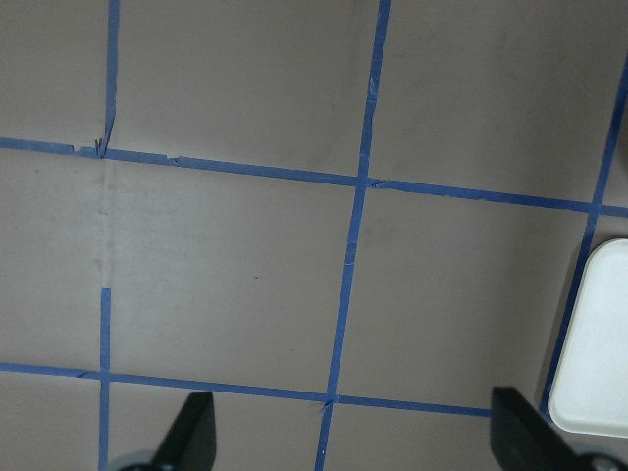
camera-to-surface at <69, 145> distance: 44 centimetres.
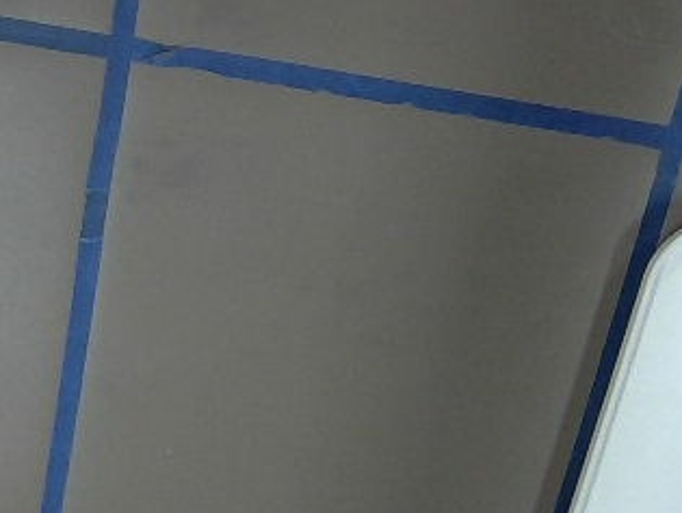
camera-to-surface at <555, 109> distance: 44 centimetres.
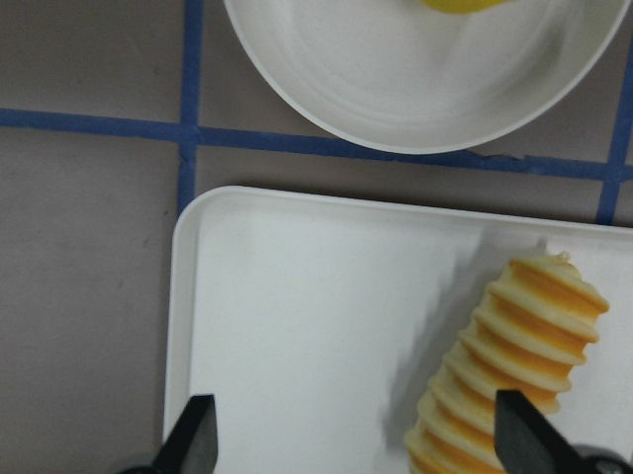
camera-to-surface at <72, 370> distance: 29 centimetres.
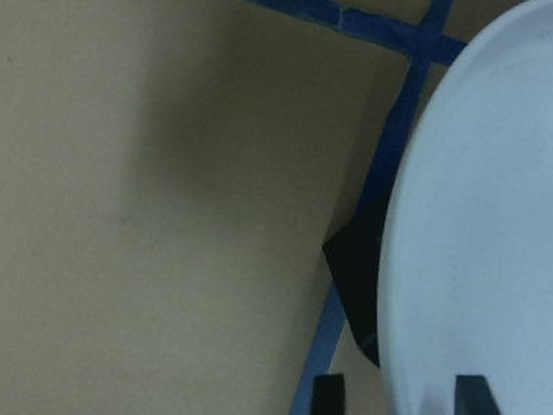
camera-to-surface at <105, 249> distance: 24 centimetres.
